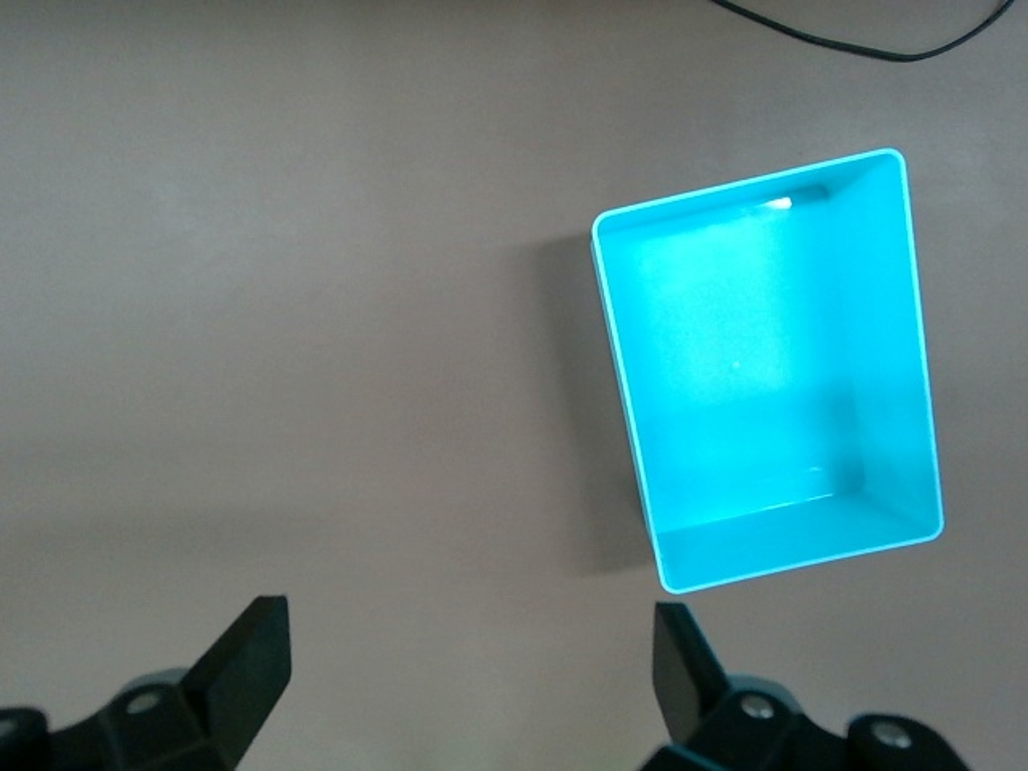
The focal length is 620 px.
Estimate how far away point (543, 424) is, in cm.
60.3
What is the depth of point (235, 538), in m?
0.62
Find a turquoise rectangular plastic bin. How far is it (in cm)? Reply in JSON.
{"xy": [762, 304], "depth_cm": 58.2}
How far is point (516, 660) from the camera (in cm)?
64.0
